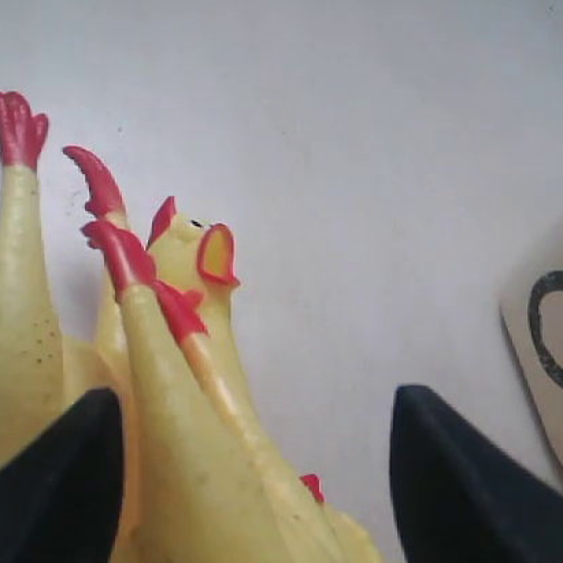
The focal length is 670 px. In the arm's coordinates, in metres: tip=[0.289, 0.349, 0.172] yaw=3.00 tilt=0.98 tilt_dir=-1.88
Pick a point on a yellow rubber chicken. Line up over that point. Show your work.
Yellow rubber chicken: pixel (225, 530)
Spot straight below the gripper: (200, 507)
Offset right in the image ≈ 0.006 m
Offset up in the image ≈ -0.004 m
Image right, in the arm's axes = (cos(yaw), sin(yaw)) = (cos(3.00), sin(3.00)) = (-0.990, 0.141)
Image up, in the arm's axes = (-sin(yaw), cos(yaw)) = (-0.141, -0.990)
Move = offset right × image right + offset up × image up = 0.006 × (-0.990, 0.141) + (-0.004) × (-0.141, -0.990) = (-0.005, 0.005) m
Goal = tip + move = (0.289, 0.349) + (-0.005, 0.005) = (0.284, 0.354) m
Length of the move = √((-0.005)² + 0.005²) = 0.007 m
Lined up to begin with (within 0.02 m)? 0.007 < 0.02, so yes
